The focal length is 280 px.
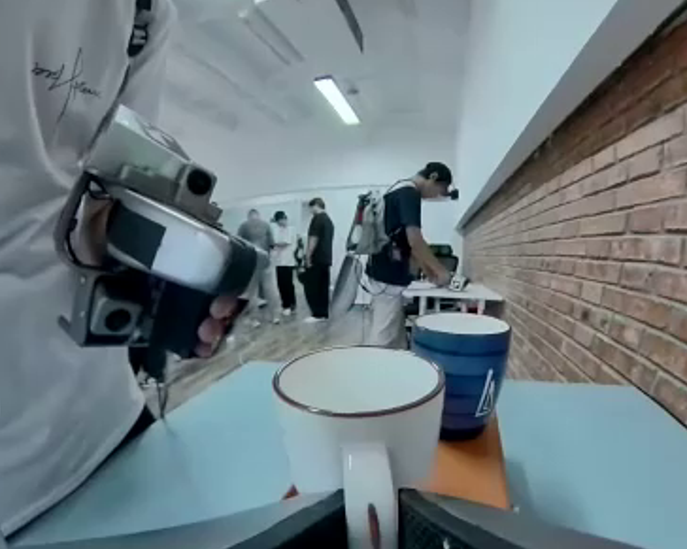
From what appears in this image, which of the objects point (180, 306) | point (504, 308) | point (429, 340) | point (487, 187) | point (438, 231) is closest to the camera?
point (180, 306)

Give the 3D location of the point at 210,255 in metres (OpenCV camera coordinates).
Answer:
(-0.052, -0.009, 0.111)

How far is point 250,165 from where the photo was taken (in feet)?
15.065

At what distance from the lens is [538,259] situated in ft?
3.304

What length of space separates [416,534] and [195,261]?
5.11 inches

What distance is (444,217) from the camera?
412.2 centimetres

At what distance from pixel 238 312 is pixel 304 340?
3307mm

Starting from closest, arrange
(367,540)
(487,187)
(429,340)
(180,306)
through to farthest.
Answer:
(367,540) < (180,306) < (429,340) < (487,187)

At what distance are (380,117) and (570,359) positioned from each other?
4381 millimetres

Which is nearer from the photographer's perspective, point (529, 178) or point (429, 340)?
point (429, 340)

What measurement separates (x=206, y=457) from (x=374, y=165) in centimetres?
449.9

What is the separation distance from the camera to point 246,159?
14.993ft

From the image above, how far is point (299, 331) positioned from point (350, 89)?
3.104m

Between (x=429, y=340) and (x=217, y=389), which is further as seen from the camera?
(x=217, y=389)

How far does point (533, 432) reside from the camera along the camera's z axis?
10.91 inches

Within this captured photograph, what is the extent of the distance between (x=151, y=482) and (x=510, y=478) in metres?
0.396

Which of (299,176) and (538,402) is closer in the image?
(538,402)

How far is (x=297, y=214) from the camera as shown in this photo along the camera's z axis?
4.680 m

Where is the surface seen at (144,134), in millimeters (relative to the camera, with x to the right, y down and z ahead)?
(-129, -97, 172)

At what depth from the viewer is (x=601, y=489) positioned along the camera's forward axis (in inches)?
6.53

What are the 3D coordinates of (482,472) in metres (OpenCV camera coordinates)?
(0.095, 0.131, 0.149)

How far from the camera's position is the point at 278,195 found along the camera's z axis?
15.227 feet

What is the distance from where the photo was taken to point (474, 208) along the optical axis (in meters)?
2.537
